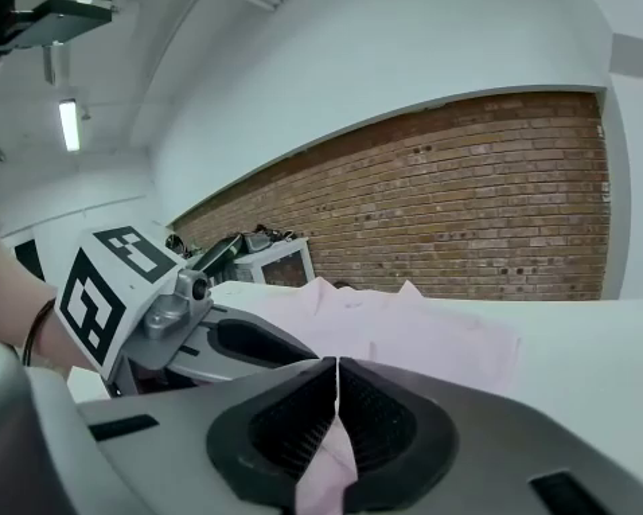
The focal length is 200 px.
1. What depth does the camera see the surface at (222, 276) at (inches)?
56.4 in
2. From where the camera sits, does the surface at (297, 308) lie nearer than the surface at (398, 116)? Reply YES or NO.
YES
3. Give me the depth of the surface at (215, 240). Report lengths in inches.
104.4 in
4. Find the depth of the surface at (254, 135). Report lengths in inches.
60.5 in
